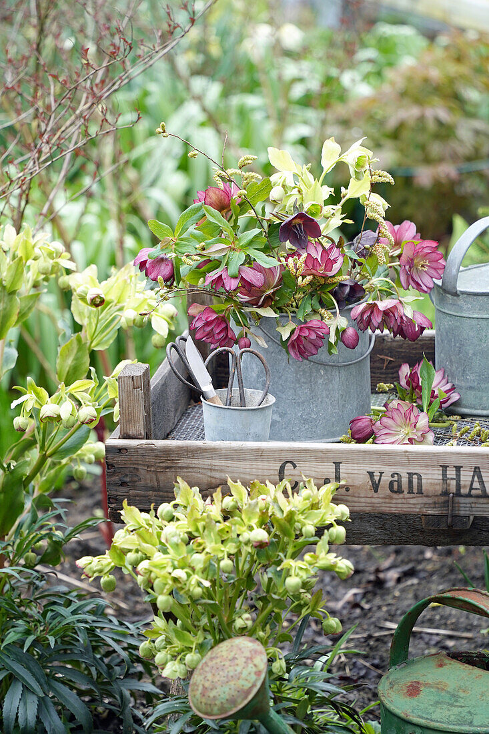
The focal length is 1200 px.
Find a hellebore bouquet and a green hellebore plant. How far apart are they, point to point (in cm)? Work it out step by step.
Hellebore bouquet: pixel (293, 255), depth: about 131.4 cm
Green hellebore plant: pixel (227, 566), depth: about 114.3 cm
Gap in the image plane: about 32.0 cm
Depth gap = 131.4 - 114.3 = 17.1 cm
Distance = sqrt(gap in the image plane^2 + depth gap^2) = sqrt(32.0^2 + 17.1^2) = 36.3 cm
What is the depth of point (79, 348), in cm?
153.4
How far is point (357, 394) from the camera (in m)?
1.38
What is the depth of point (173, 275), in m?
1.31
